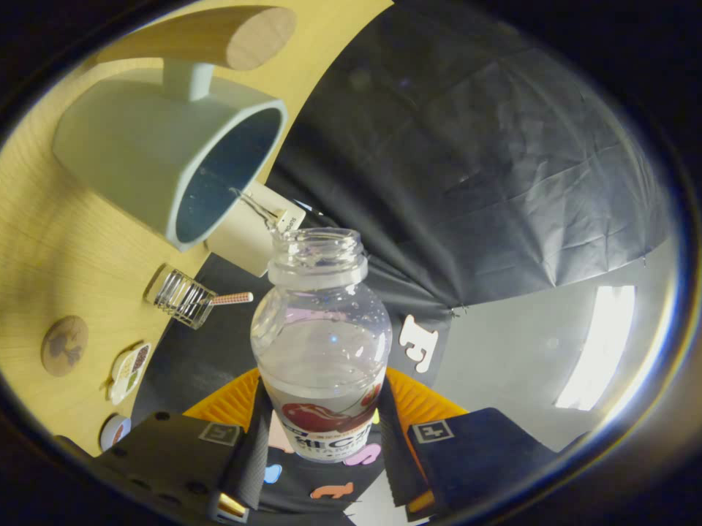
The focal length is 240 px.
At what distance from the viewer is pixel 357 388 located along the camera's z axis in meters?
0.088

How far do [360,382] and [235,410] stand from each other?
59 mm

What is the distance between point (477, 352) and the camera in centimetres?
146.5

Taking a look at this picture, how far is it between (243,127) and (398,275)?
136.3 centimetres

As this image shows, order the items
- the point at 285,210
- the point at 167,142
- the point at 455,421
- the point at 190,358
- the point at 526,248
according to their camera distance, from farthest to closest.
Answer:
the point at 526,248
the point at 190,358
the point at 285,210
the point at 455,421
the point at 167,142

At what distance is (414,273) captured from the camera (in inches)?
54.46

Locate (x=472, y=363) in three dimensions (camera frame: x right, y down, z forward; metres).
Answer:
(0.908, 0.817, 1.441)

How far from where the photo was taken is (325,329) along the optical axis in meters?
0.088

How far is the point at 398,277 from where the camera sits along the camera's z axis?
1389 mm

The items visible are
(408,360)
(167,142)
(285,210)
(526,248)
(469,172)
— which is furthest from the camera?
(408,360)

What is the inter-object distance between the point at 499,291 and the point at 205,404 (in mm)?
1540

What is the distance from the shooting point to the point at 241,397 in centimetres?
9.0

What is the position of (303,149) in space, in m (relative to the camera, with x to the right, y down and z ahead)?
(-0.189, -0.553, 0.893)

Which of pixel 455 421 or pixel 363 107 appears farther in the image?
pixel 363 107

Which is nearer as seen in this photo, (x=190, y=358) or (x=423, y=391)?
(x=423, y=391)

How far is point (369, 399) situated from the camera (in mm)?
96

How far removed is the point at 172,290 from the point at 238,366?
518 millimetres

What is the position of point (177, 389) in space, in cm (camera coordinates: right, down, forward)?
(-55.1, 47.0, 51.4)

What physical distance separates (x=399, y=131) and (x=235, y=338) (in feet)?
3.358

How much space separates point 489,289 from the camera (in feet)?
4.191

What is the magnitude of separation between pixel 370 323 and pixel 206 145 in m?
0.090

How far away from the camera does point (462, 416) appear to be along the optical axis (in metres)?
0.068

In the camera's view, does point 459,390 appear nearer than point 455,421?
No
